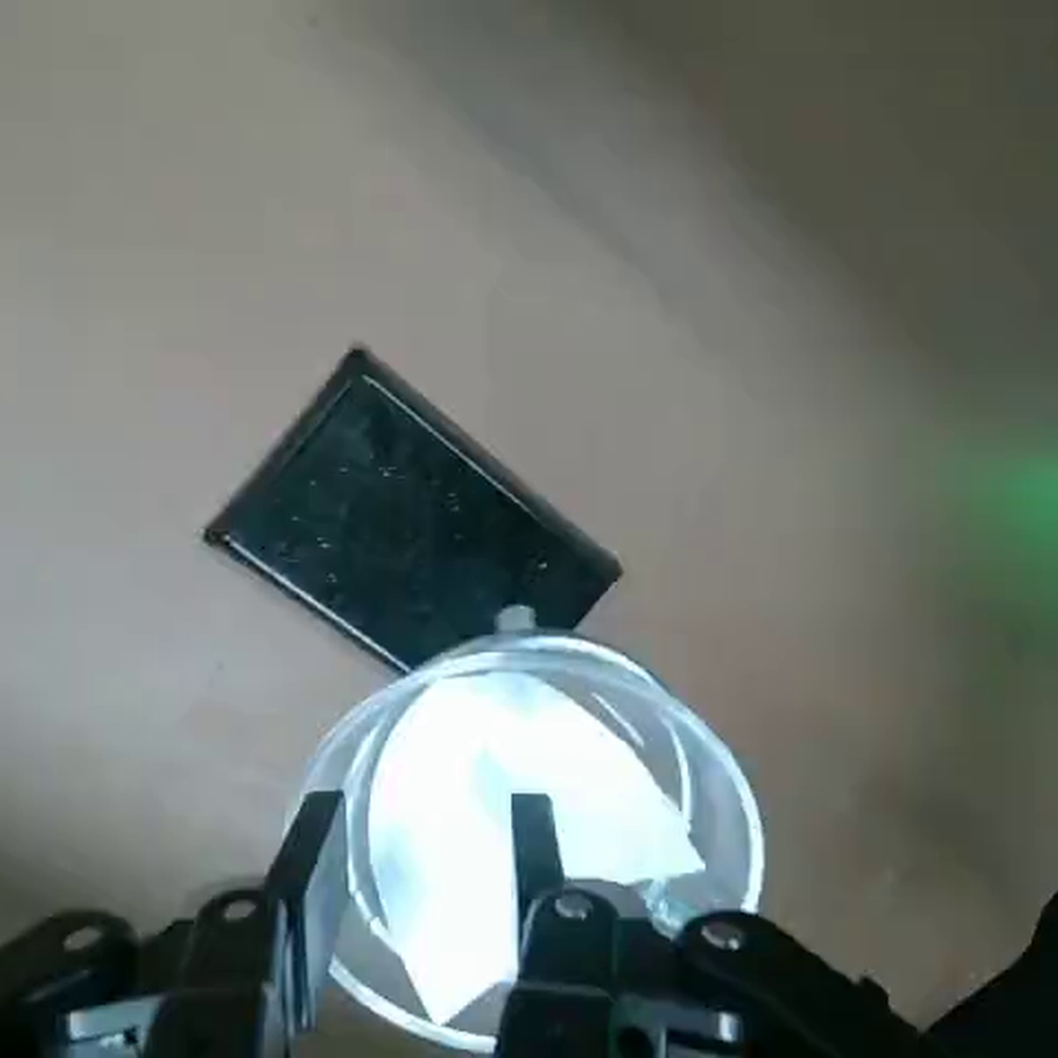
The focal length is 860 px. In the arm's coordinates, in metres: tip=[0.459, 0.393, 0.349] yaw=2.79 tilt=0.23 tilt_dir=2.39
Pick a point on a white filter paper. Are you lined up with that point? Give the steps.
White filter paper: pixel (479, 796)
Where the gripper would land: (417, 780)
Offset right in the image ≈ 0.012 m
Offset up in the image ≈ -0.004 m
Image right, in the arm's axes = (cos(yaw), sin(yaw)) = (cos(2.79), sin(2.79)) = (-0.939, 0.344)
Image up, in the arm's axes = (-sin(yaw), cos(yaw)) = (-0.344, -0.939)
Move = offset right × image right + offset up × image up = 0.012 × (-0.939, 0.344) + (-0.004) × (-0.344, -0.939) = (-0.010, 0.008) m
Target = tip + move = (0.459, 0.393) + (-0.010, 0.008) = (0.449, 0.401) m
Distance to move = √((-0.010)² + 0.008²) = 0.013 m
Lined up (within 0.02 m)? 0.013 < 0.02, so yes
